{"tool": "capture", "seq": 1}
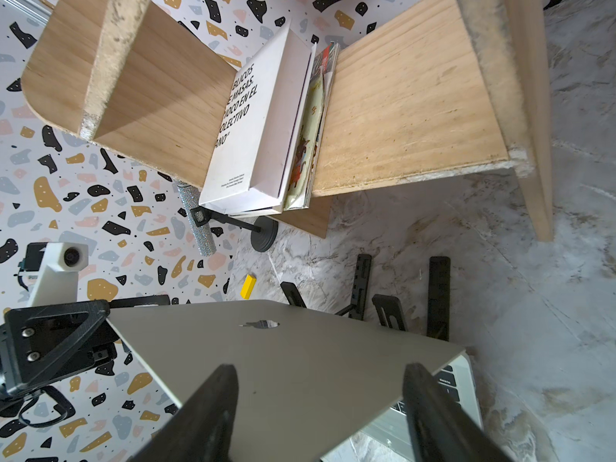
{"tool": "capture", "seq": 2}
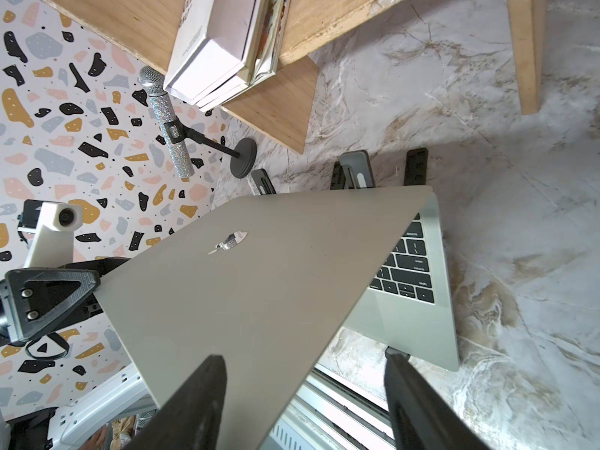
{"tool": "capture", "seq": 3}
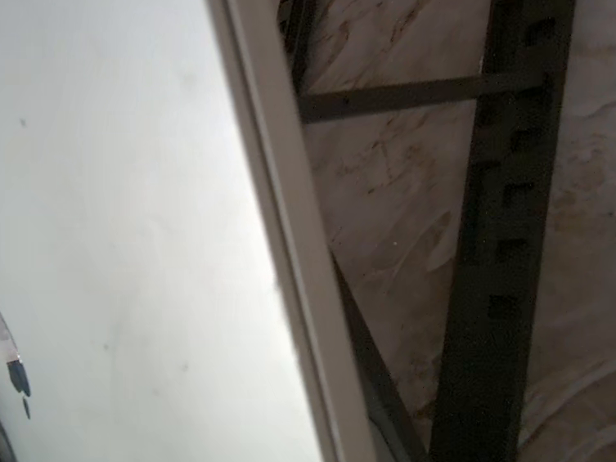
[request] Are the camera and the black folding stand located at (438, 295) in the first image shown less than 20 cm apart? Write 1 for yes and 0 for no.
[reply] 0
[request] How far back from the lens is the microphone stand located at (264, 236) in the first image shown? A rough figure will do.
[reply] 74 cm
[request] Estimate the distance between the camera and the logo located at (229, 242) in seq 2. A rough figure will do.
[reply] 25 cm
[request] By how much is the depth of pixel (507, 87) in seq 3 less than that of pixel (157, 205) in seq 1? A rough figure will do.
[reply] 60 cm
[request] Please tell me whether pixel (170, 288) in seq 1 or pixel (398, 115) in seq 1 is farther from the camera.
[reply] Pixel (170, 288) in seq 1
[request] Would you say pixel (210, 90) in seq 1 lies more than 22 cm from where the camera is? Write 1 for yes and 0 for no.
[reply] 1
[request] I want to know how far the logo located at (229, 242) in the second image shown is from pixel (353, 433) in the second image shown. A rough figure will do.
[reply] 32 cm
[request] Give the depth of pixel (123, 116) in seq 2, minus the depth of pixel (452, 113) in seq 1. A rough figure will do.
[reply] 50 cm
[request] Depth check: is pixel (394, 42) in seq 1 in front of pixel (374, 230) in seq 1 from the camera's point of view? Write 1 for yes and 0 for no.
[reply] 1
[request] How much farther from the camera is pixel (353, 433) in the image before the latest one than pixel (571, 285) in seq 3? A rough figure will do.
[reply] 20 cm
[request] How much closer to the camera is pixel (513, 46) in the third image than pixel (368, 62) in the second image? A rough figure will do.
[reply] 28 cm
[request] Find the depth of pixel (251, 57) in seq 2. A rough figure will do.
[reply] 29 cm
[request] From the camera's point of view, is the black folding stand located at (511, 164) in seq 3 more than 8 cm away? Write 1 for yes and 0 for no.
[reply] 1
